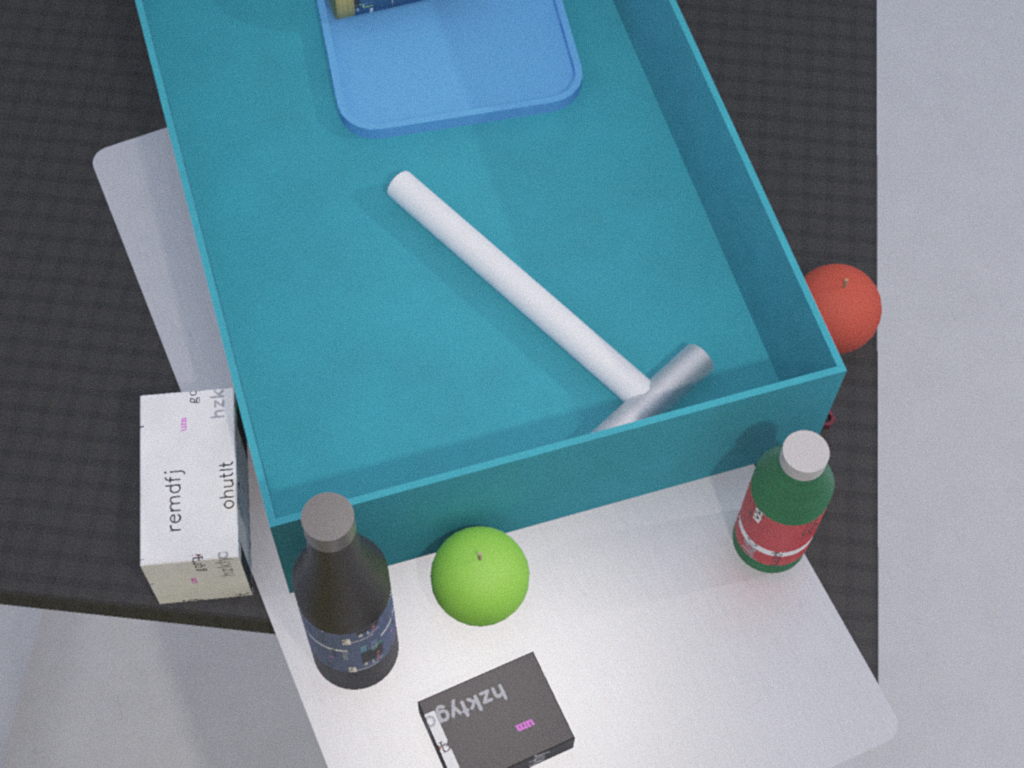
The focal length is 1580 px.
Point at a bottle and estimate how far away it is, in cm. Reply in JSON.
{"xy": [344, 596], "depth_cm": 94.5}
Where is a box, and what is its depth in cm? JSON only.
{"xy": [195, 496], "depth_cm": 106.8}
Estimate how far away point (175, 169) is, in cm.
128.4
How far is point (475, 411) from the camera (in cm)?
118.1
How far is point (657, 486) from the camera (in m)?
1.149
